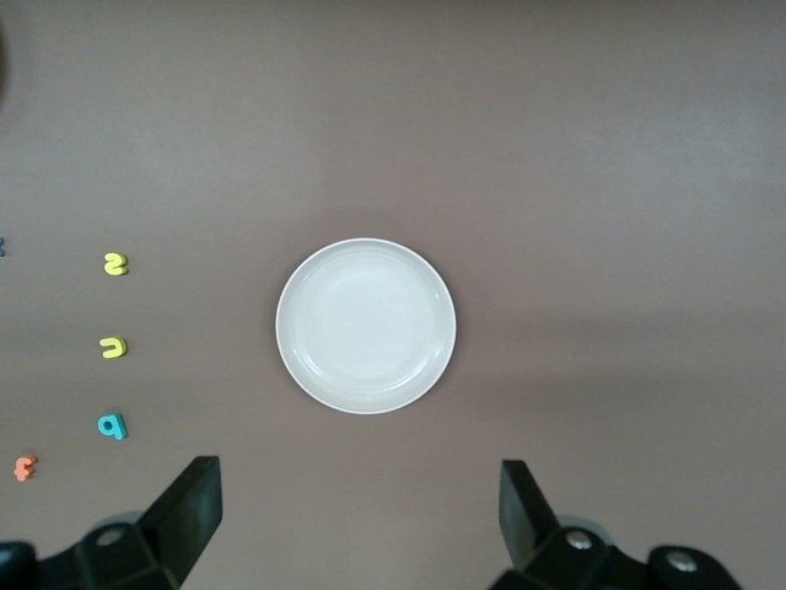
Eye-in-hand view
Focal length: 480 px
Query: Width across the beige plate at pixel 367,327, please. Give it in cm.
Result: Roughly 20 centimeters
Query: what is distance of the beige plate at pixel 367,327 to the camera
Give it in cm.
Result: Roughly 54 centimeters
